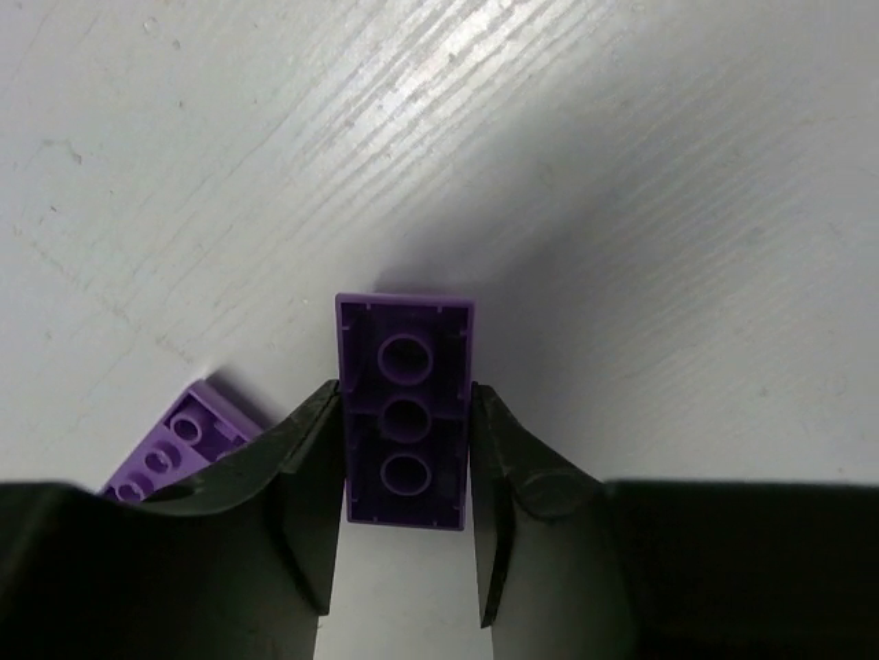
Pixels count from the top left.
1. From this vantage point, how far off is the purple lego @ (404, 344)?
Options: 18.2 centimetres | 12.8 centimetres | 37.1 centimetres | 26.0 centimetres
12.8 centimetres
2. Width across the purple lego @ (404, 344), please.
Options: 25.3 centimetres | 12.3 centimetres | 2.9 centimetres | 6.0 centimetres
2.9 centimetres
